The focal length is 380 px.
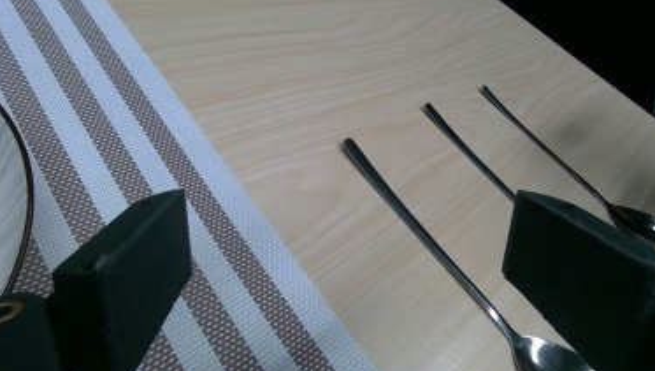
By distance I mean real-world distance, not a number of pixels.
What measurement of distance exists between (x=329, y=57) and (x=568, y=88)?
0.29m

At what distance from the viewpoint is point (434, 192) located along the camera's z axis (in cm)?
23.3

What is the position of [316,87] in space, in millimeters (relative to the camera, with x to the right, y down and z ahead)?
(-7, -66, 254)

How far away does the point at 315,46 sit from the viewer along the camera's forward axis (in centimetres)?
28.5

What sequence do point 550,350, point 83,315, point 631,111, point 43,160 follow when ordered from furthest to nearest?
point 631,111
point 550,350
point 43,160
point 83,315

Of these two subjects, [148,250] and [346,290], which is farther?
[346,290]

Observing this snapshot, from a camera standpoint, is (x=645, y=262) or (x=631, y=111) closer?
(x=645, y=262)

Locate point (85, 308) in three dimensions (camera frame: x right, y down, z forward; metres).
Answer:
(-0.038, 0.020, 0.059)

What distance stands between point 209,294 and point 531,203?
0.380 feet

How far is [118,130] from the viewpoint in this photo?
17.7 centimetres

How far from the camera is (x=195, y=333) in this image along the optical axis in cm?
13.7

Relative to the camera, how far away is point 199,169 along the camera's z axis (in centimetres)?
18.0

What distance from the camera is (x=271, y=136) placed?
0.21m

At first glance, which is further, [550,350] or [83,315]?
[550,350]

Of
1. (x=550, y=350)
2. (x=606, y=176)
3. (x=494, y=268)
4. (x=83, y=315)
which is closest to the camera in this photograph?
(x=83, y=315)

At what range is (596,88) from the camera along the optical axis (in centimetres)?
44.6

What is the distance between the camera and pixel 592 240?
73 millimetres

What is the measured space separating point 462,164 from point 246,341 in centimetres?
18.6

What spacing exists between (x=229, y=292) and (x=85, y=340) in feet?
0.30

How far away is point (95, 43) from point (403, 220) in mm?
196

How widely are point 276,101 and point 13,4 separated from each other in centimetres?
15.2

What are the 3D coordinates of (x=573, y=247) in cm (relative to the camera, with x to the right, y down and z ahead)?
(4.9, 1.2, 7.8)

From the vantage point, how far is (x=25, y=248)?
103 millimetres
